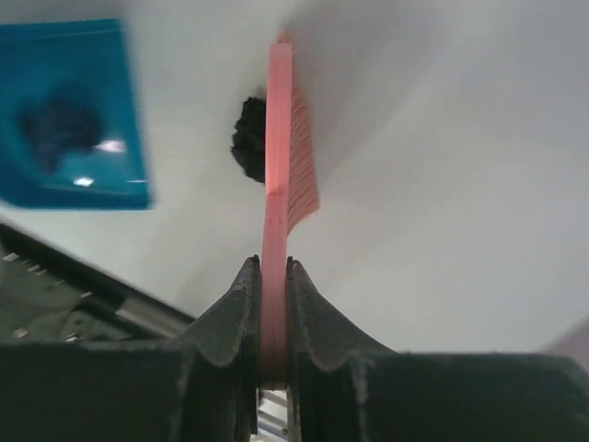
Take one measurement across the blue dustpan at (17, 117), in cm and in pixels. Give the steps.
Real span ≈ 12.7 cm
Opposite edges: (17, 25), (17, 205)
Span in pixels = 205 - 25 = 180 px
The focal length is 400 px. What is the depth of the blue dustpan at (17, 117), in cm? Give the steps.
Distance = focal length × real span / span in pixels = 400 × 12.7 / 180 = 28.2 cm
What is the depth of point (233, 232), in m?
0.307
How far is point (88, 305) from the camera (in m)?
0.351
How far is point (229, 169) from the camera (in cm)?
28.2
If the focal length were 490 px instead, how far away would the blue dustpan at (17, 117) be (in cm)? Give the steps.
Distance = focal length × real span / span in pixels = 490 × 12.7 / 180 = 34.6 cm
